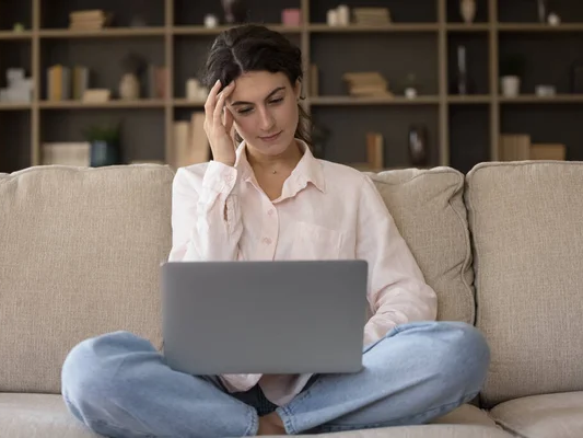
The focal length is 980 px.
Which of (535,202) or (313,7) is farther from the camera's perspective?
(313,7)

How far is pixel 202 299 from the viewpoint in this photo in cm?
153

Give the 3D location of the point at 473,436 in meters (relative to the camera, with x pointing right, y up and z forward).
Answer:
(0.29, -0.35, 1.57)

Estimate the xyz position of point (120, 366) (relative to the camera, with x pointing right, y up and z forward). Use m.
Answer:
(-0.28, -0.24, 1.59)

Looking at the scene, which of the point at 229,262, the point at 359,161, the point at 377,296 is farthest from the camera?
the point at 359,161

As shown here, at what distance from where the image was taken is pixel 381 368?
5.48 feet

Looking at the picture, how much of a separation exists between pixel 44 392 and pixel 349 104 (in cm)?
338

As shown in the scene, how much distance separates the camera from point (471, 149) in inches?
208

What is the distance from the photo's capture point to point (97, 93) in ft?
17.0

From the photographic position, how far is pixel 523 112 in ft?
17.4

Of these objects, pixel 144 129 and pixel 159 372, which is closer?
pixel 159 372

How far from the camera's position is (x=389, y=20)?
17.1 ft

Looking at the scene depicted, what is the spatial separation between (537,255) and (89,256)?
955mm

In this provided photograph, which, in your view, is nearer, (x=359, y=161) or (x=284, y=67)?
(x=284, y=67)

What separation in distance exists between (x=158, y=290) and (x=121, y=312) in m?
0.09

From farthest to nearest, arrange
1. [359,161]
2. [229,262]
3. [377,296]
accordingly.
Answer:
[359,161] → [377,296] → [229,262]

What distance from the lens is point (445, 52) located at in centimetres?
509

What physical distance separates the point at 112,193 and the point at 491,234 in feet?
2.75

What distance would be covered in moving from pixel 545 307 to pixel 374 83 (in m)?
3.25

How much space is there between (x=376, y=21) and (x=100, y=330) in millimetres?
3480

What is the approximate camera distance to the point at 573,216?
2131 millimetres

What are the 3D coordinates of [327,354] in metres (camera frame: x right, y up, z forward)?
(0.06, -0.21, 1.56)

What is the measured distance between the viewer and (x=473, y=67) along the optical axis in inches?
208
